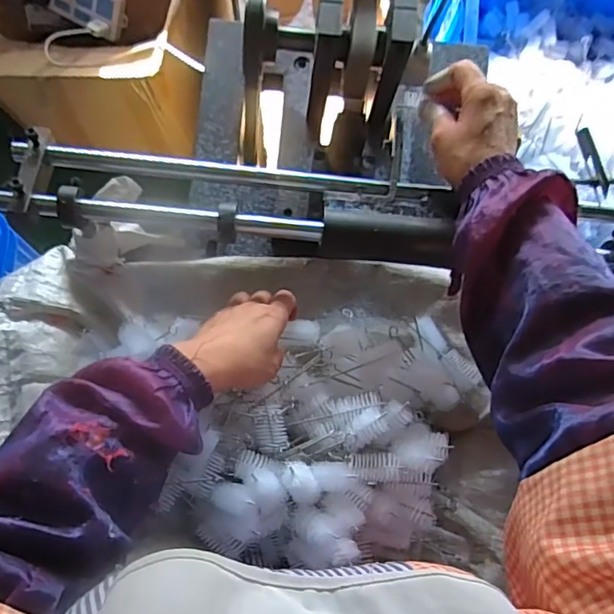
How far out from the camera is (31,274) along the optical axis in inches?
22.86

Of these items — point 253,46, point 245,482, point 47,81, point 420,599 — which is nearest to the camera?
point 420,599

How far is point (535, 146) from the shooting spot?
2.772 feet

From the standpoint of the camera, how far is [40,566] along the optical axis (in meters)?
0.281

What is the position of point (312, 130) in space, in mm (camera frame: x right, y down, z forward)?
(2, -178, 614)

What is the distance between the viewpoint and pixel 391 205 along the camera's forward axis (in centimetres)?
49.1

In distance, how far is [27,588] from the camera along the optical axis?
0.264 meters

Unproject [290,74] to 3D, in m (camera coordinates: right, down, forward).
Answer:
(-0.023, -0.243, 0.640)

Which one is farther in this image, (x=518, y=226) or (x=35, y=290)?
(x=35, y=290)

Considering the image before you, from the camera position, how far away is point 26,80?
1.086 m

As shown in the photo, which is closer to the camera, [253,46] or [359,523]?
[359,523]

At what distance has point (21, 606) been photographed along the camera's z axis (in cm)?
26.0

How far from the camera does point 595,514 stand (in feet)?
0.875

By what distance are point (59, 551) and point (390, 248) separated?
1.125ft

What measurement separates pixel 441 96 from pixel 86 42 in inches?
37.45

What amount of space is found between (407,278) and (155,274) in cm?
26.1

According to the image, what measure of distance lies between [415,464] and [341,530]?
0.275ft

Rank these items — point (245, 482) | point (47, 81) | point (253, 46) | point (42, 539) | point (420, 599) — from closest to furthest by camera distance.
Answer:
point (420, 599), point (42, 539), point (245, 482), point (253, 46), point (47, 81)

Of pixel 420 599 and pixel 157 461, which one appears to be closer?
pixel 420 599

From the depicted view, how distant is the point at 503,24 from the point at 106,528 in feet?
3.252

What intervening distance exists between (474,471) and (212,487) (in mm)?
282

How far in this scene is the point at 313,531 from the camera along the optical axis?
41.0 cm

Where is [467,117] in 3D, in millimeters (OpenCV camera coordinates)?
(130, -149, 493)
